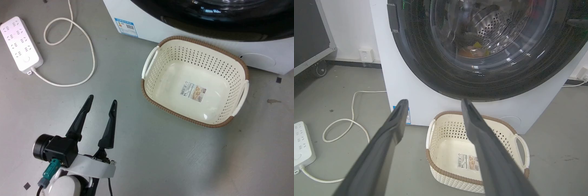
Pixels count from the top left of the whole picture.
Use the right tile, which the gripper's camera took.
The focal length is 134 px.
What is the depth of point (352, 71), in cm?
104.2
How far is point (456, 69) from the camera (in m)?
0.41
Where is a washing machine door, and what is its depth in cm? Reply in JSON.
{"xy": [426, 73], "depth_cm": 40.4}
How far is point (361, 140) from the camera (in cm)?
58.2
